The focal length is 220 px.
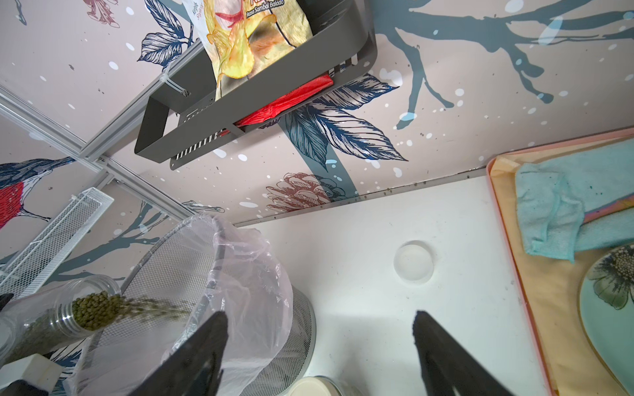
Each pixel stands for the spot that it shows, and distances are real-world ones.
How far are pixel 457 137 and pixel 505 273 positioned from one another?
241 mm

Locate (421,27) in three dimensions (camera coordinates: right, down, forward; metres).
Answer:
(0.151, -0.229, 0.323)

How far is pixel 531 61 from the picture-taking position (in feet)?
1.081

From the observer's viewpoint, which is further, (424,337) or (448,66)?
(448,66)

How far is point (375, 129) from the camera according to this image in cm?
46.2

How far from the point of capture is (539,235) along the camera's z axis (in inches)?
12.58

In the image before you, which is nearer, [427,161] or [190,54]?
[190,54]

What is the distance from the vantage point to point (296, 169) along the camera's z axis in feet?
1.928

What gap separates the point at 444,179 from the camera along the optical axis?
0.500 m

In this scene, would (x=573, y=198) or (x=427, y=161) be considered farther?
(x=427, y=161)

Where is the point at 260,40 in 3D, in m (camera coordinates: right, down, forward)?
(-0.060, -0.152, 0.232)

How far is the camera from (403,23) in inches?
12.77

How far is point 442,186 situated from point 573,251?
21.1cm

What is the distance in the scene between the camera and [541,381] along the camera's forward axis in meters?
0.266

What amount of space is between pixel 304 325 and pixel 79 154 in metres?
0.744

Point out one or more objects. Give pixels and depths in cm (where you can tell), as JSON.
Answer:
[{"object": "clear lid", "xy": [413, 262]}, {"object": "grey mesh bin", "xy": [300, 318]}, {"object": "pink tray", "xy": [509, 212], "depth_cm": 37.4}]

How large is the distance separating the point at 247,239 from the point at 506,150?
506 mm

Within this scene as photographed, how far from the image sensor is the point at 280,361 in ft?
1.164
